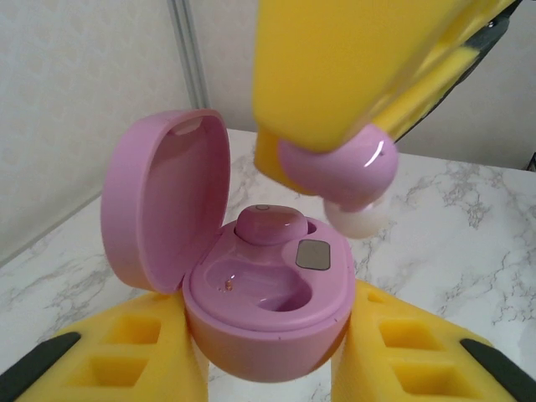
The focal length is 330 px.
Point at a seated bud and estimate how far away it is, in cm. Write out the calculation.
Pixel: (270, 224)
Edges: (235, 225), (307, 225)
Span in the image = 307 - 235 = 72 px
Actual span ~ 2.1 cm
Depth = focal length * actual span / span in the image = 330 * 2.1 / 72 = 9.6 cm
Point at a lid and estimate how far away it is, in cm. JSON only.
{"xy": [163, 197], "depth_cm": 8.2}
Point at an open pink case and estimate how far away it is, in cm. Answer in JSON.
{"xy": [268, 293], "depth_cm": 7.4}
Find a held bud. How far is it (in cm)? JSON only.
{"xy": [339, 172], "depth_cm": 5.2}
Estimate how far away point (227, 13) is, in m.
0.689
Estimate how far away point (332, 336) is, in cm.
6.4
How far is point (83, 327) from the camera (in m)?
0.062
